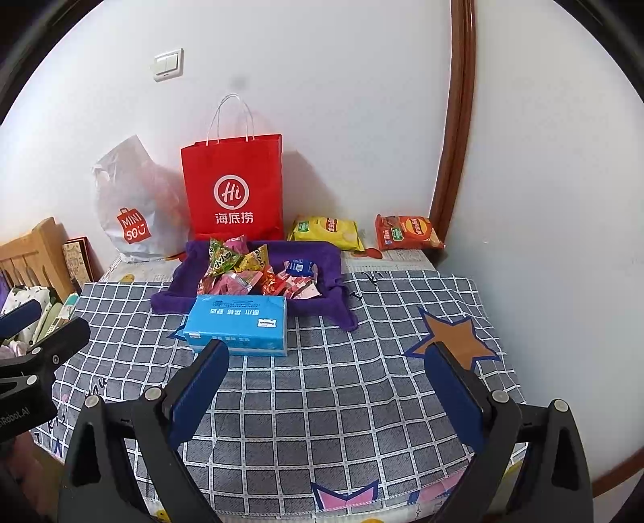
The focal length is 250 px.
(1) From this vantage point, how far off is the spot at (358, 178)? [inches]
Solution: 25.7 inches from the camera.
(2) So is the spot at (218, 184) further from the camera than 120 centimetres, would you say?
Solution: No.
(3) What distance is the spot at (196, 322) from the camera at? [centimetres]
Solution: The spot at (196, 322) sits about 33.1 centimetres away.
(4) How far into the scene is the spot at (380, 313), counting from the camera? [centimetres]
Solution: About 44.8 centimetres.
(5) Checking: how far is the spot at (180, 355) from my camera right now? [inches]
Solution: I'd say 13.2 inches.
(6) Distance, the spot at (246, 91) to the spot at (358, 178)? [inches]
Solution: Straight line: 15.4 inches.
